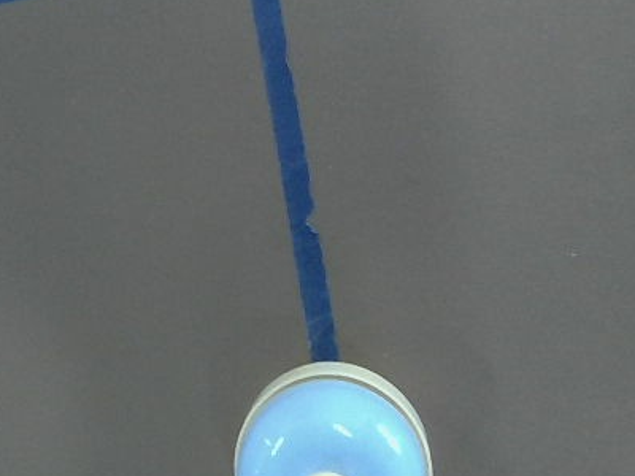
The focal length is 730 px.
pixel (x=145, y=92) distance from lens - 25.3 cm
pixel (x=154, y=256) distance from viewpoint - 25.6 cm
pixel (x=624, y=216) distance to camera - 24.5 cm
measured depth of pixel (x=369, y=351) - 25.3 cm
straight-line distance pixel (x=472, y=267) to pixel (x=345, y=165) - 5.4 cm
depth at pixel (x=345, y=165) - 25.1 cm
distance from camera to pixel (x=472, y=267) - 25.0 cm
